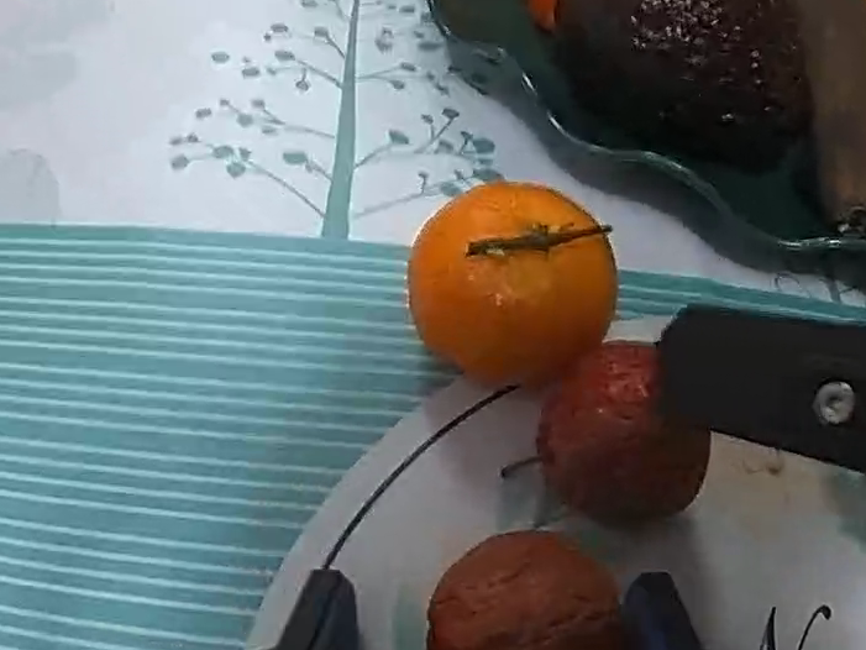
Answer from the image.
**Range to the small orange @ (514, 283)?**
12.9 centimeters

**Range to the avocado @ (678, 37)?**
15.1 centimeters

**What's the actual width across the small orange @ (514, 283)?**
3.8 centimeters

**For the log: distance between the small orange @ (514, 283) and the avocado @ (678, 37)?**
7.5 centimeters

